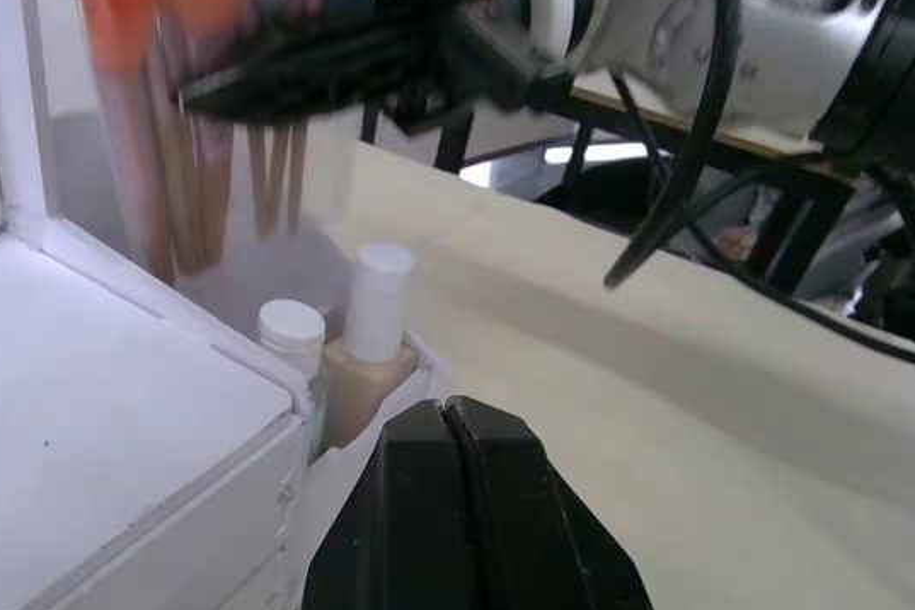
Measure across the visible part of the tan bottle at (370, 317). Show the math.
Physical span ≈ 7.3 cm
Edges: (370, 244), (370, 421)
Apparent span = 421 - 244 = 177 px
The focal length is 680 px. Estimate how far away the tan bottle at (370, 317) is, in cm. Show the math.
Depth = focal length · physical span / apparent span = 680 · 7.3 / 177 = 28.0 cm
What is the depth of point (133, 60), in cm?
16.5
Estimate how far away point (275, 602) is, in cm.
22.8
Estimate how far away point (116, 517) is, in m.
0.14
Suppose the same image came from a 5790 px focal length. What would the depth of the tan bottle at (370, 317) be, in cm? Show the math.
Depth = focal length · physical span / apparent span = 5790 · 7.3 / 177 = 238.8 cm
